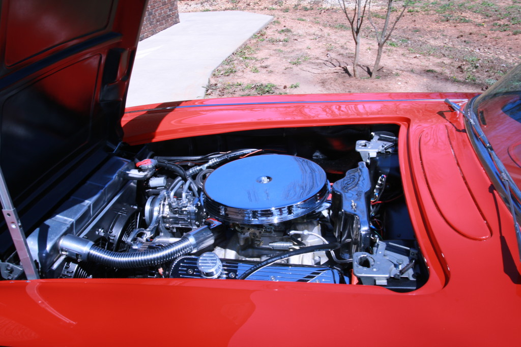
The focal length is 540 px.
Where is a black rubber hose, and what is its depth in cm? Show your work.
Position in the image: (288, 256)
Edge pixels: (237, 279), (339, 242)
Size in the image = √((339 − 237)² + (279 − 242)²) = 109 px
Actual size ≈ 30.4 cm
Depth = focal length × actual size ÷ size in the image = 540 × 30.4 ÷ 109 = 150.6 cm
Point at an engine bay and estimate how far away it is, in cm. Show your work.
Position in the image: (243, 212)
Edge pixels: (27, 237), (406, 206)
Size in the image = √((406 − 27)² + (237 − 206)²) = 380 px
Actual size ≈ 119.4 cm
Depth = focal length × actual size ÷ size in the image = 540 × 119.4 ÷ 380 = 169.7 cm
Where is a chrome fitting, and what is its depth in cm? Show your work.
Position in the image: (75, 247)
Edge pixels: (59, 242), (89, 250)
Size in the image = √((89 − 59)² + (250 − 242)²) = 31 px
Actual size ≈ 8.4 cm
Depth = focal length × actual size ÷ size in the image = 540 × 8.4 ÷ 31 = 146.3 cm
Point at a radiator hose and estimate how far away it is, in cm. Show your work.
Position in the image: (144, 256)
Edge pixels: (62, 253), (214, 239)
Size in the image = √((214 − 62)² + (253 − 239)²) = 153 px
Actual size ≈ 42.4 cm
Depth = focal length × actual size ÷ size in the image = 540 × 42.4 ÷ 153 = 149.6 cm
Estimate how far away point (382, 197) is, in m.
1.78
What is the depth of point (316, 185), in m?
1.69
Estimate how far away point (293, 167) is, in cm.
182.1
